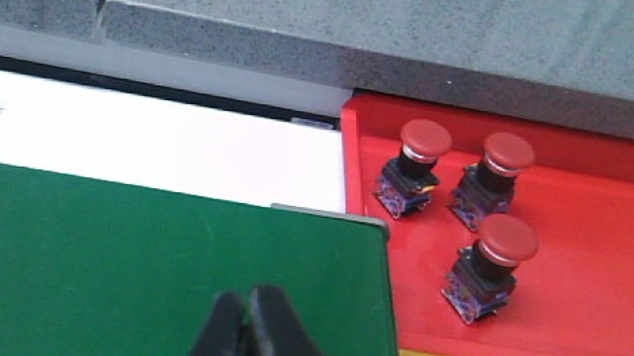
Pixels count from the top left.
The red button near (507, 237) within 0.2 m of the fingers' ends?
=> no
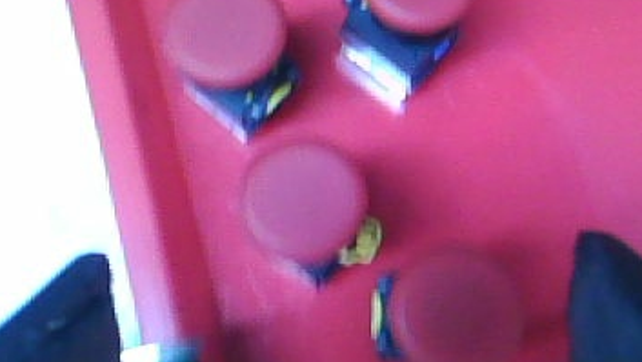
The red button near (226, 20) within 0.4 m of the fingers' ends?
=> yes
